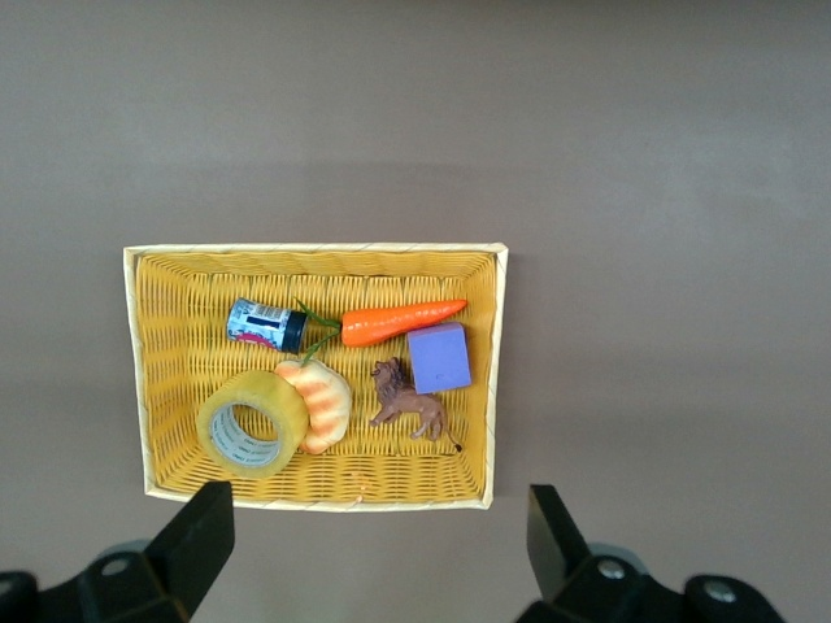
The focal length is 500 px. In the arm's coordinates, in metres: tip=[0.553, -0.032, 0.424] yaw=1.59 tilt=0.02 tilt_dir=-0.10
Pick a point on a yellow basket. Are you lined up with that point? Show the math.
Yellow basket: pixel (318, 491)
Going straight down, the gripper lands at: (406, 318)
Gap right in the picture ≈ -0.101 m
Gap up in the picture ≈ -0.195 m
Picture right, in the arm's axes = (cos(yaw), sin(yaw)) = (cos(1.59), sin(1.59)) = (-0.019, 1.000)
Picture up, in the arm's axes = (-sin(yaw), cos(yaw)) = (-1.000, -0.019)
Move = gap right × picture right + gap up × picture up = -0.101 × (-0.019, 1.000) + (-0.195) × (-1.000, -0.019) = (0.197, -0.097) m
Target = tip + move = (0.553, -0.032) + (0.197, -0.097) = (0.750, -0.129) m
Distance to move = √(0.197² + (-0.097)²) = 0.220 m
Lined up (within 0.02 m)? 0.220 ≥ 0.02, so no
